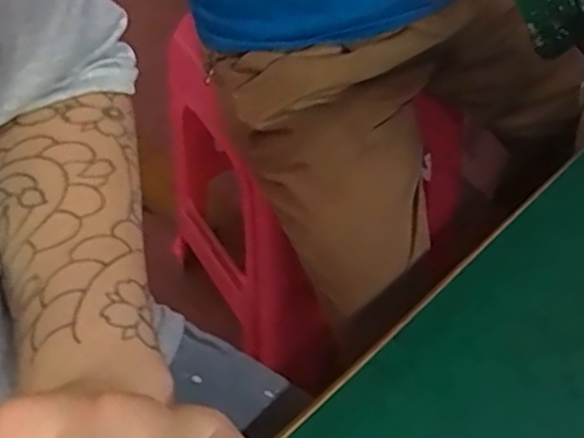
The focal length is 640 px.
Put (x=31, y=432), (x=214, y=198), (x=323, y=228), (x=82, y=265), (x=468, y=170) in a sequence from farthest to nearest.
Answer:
(x=468, y=170) > (x=214, y=198) > (x=323, y=228) > (x=82, y=265) > (x=31, y=432)

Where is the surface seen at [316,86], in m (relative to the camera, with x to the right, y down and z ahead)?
(0.024, -0.125, 0.607)

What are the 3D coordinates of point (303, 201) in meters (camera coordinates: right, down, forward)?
(0.012, -0.016, 0.605)

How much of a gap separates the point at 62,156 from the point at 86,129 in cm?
2.0

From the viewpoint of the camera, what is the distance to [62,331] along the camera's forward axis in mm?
259

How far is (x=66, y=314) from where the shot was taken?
0.27 m

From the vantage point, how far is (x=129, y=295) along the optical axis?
283mm

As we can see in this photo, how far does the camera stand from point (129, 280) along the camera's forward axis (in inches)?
11.31

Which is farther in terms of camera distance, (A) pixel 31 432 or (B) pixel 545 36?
(B) pixel 545 36

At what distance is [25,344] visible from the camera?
26.0cm

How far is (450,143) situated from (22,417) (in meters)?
0.78

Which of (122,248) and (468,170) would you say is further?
(468,170)

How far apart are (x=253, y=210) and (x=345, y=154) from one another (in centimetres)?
24.9

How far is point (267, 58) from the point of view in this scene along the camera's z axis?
0.62m

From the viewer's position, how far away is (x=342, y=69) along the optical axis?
613 mm

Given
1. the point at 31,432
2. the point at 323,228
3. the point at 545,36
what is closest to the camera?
the point at 31,432

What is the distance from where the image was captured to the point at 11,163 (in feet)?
1.04

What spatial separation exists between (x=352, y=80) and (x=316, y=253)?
169 mm

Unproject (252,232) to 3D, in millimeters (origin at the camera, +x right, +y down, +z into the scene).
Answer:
(-51, 17, 870)

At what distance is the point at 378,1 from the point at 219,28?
0.553ft

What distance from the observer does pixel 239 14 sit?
0.64 m

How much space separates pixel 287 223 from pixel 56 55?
0.34 m

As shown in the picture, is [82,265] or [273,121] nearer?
[82,265]
